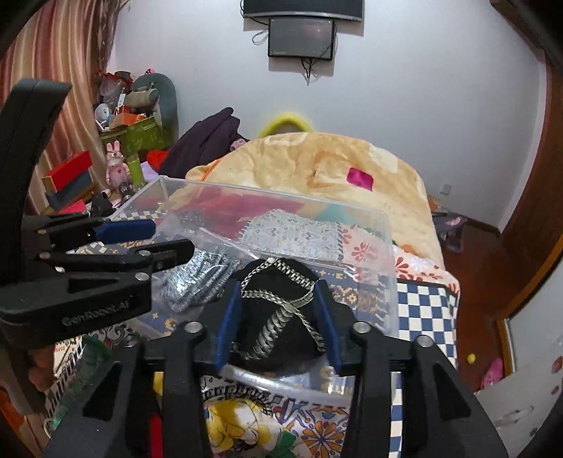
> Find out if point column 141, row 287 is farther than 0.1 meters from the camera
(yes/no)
no
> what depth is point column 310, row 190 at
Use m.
0.577
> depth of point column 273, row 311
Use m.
0.140
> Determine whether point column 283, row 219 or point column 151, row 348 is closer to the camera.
point column 151, row 348
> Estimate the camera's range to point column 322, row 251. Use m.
0.226
